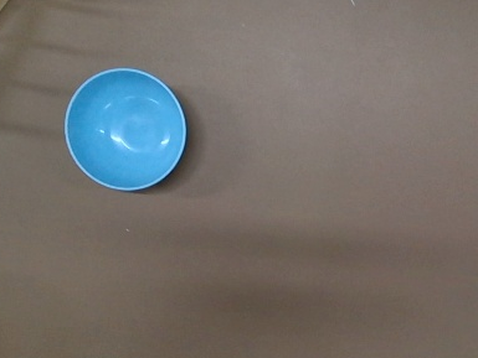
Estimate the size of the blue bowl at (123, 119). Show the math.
Real size ≈ 13.5 cm
Opposite edges: (125, 68), (125, 190)
Size in pixels = 190 - 68 = 122 px
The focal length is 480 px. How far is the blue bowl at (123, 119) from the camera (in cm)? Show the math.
Distance = focal length × real size / size in pixels = 480 × 13.5 / 122 = 53.1 cm
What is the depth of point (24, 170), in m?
0.587
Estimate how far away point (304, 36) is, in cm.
56.8
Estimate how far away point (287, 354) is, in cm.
61.1
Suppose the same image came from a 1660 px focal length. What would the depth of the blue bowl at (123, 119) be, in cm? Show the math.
Distance = focal length × real size / size in pixels = 1660 × 13.5 / 122 = 183.7 cm
